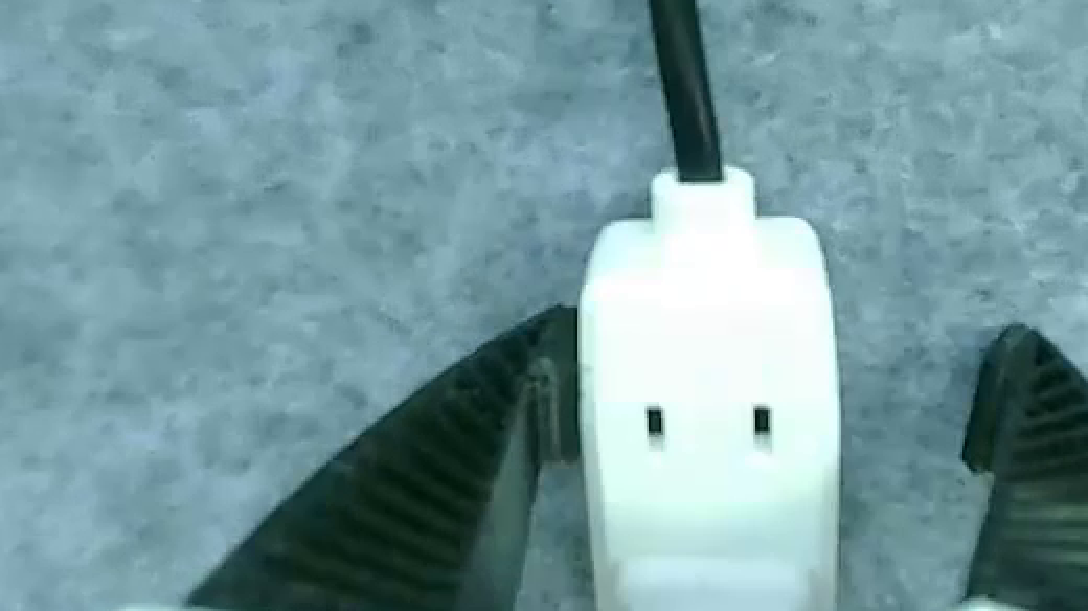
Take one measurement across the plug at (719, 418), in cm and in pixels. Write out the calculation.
True span ≈ 3.0 cm
Edges: (580, 418), (840, 418)
Apparent span = 840 - 580 = 260 px
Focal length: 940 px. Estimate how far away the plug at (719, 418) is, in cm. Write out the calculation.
Depth = focal length * true span / apparent span = 940 * 3.0 / 260 = 10.8 cm
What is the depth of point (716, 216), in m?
0.111
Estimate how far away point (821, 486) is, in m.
0.108
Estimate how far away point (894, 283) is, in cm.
13.6
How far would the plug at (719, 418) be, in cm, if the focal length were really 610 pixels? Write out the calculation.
Depth = focal length * true span / apparent span = 610 * 3.0 / 260 = 7.0 cm
